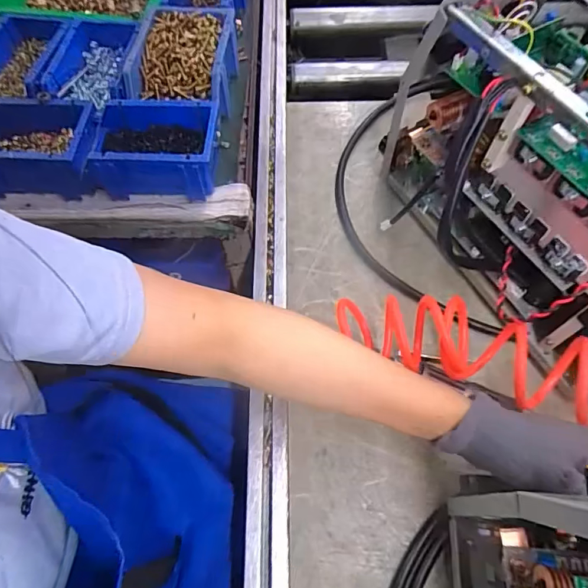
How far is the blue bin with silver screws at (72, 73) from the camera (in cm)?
60.7
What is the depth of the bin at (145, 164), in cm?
54.8
